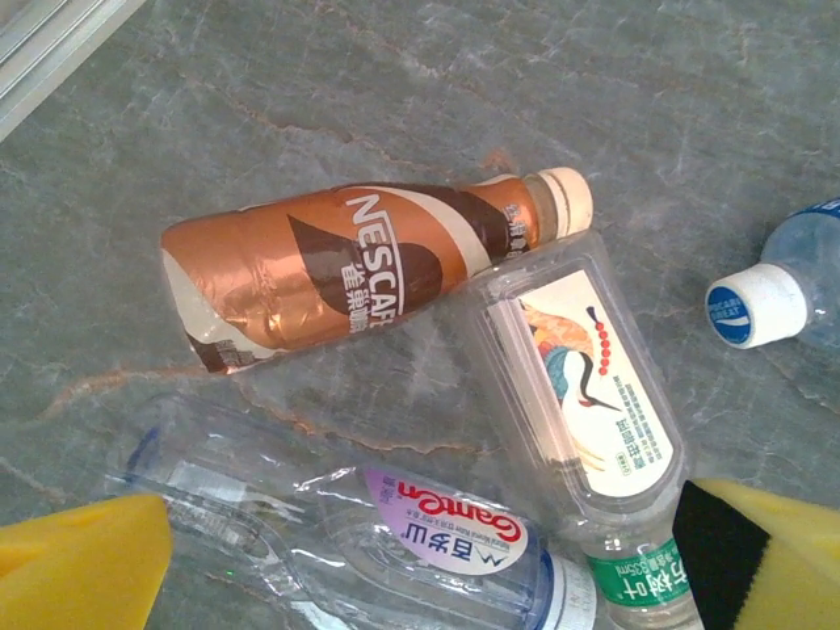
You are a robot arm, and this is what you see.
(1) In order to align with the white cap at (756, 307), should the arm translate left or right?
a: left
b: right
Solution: b
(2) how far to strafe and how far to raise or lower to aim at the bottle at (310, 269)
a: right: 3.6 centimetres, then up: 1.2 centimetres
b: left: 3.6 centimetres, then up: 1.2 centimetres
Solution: b
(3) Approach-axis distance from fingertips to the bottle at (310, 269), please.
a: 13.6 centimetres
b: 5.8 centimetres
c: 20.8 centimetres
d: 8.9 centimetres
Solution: d
